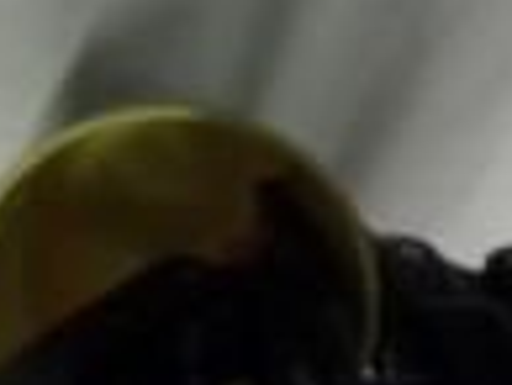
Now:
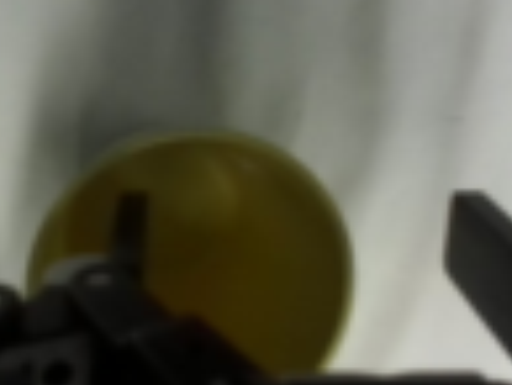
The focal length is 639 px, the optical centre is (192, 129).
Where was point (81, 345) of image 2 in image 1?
on the gripper
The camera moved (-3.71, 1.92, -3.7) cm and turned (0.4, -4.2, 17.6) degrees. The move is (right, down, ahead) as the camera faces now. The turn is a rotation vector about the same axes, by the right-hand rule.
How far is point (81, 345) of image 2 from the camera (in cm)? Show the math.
In image 1: it moves with the camera, so can't triangulate
Estimated depth: about 10.0 cm
